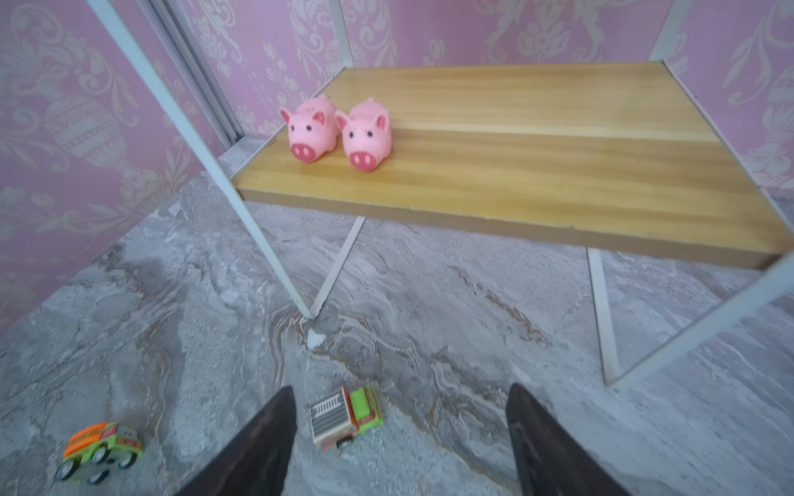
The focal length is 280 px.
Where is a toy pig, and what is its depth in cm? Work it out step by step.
Pixel: (365, 126)
Edges: (359, 103), (375, 166)
Size in pixels = √((375 - 359)² + (166 - 103)²) = 65 px
Physical size ≈ 4.1 cm
Distance = focal length × physical size / size in pixels = 280 × 4.1 / 65 = 17.7 cm
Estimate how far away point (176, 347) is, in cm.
29.8
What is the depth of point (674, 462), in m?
0.20
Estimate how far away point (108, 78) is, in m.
0.44
